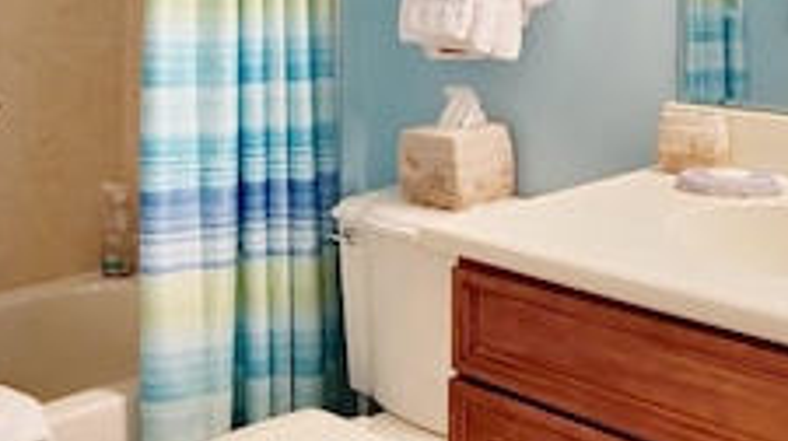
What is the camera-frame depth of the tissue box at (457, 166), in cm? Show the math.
Edges: (397, 166), (516, 166)
Physical size across the line of sight ≈ 21.3 cm
Size in pixels = 516 - 397 = 119 px
Focal length ≈ 1040 px
Distance = focal length · physical size / size in pixels = 1040 · 21.3 / 119 = 186.2 cm
